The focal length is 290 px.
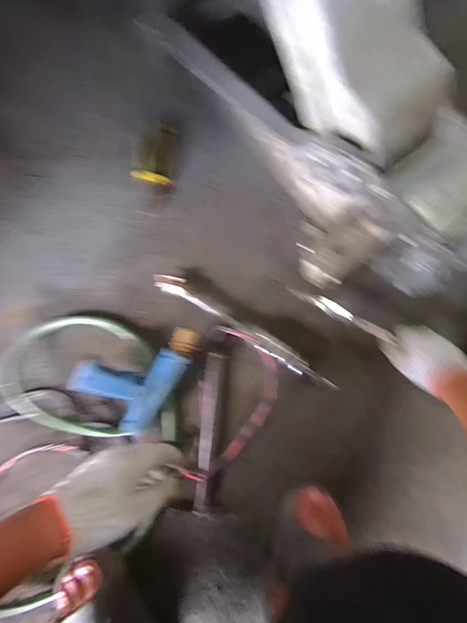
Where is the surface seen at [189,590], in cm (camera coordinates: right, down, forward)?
(-7.9, 50.4, 52.4)

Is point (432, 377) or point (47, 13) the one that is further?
point (47, 13)

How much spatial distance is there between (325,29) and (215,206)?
12.17 inches

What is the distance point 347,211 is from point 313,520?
54.1 centimetres

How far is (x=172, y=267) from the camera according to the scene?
58.6 centimetres

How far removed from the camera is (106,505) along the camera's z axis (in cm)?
28.9

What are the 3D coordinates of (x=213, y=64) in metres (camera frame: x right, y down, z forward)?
(-0.038, -0.476, 0.560)

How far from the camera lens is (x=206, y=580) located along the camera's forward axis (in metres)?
0.524

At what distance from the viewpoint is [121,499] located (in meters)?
0.299

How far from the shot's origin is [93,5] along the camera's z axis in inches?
21.78

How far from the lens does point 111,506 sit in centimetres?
29.1

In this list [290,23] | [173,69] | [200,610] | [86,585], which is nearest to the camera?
[290,23]

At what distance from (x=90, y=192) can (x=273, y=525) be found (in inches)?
29.81

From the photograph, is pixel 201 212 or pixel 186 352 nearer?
pixel 186 352

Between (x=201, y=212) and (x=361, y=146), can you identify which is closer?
(x=361, y=146)

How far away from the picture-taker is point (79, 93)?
59.0cm

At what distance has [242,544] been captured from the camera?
528 mm

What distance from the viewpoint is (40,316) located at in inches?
21.86

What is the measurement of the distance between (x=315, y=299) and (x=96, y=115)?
0.599 metres

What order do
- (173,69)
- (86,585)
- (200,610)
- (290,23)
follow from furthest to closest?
1. (173,69)
2. (200,610)
3. (86,585)
4. (290,23)

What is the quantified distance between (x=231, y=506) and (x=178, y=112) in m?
0.867

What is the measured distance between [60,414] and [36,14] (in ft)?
2.355

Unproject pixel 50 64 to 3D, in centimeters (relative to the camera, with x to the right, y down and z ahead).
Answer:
(-34.7, -46.6, 55.0)
